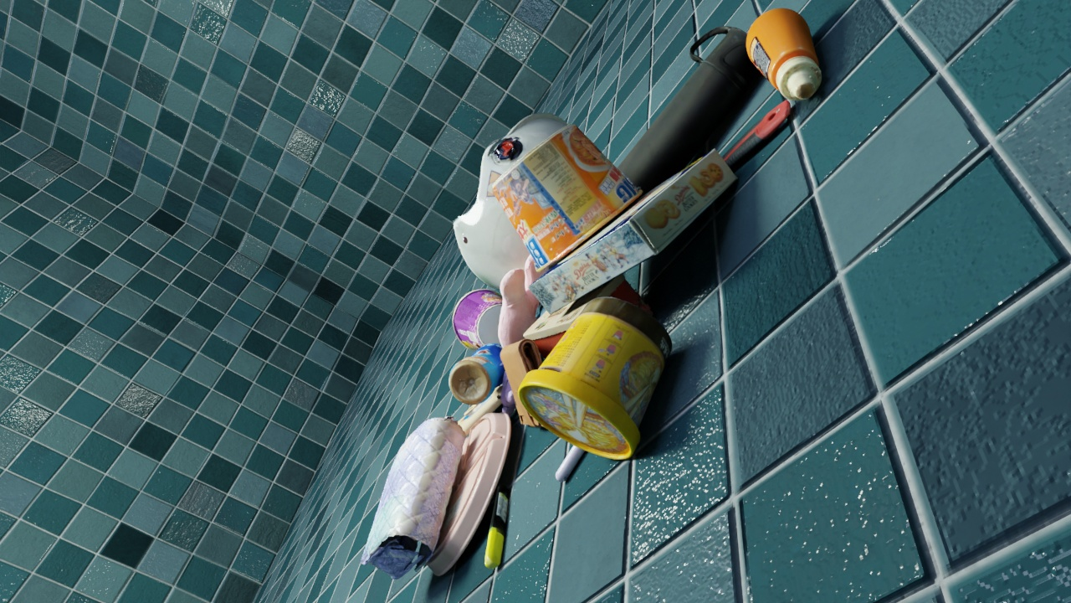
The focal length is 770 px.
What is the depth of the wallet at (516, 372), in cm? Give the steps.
Edge pixels: (514, 342), (539, 425)
True size ~ 10.7 cm
Apparent size = sqrt((539 - 514)**2 + (425 - 342)**2) = 87 px
Depth = focal length * true size / apparent size = 770 * 10.7 / 87 = 94.7 cm
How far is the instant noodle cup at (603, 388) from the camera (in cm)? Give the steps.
Edge pixels: (636, 305), (567, 442)
True size ~ 14.3 cm
Apparent size = sqrt((636 - 567)**2 + (442 - 305)**2) = 153 px
Depth = focal length * true size / apparent size = 770 * 14.3 / 153 = 72.0 cm
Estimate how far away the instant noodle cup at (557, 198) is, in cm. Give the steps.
Edge pixels: (534, 266), (636, 187)
True size ~ 14.8 cm
Apparent size = sqrt((636 - 534)**2 + (266 - 187)**2) = 129 px
Depth = focal length * true size / apparent size = 770 * 14.8 / 129 = 88.3 cm
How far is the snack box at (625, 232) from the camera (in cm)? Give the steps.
Edge pixels: (543, 309), (728, 165)
True size ~ 25.4 cm
Apparent size = sqrt((728 - 543)**2 + (309 - 165)**2) = 234 px
Depth = focal length * true size / apparent size = 770 * 25.4 / 234 = 83.6 cm
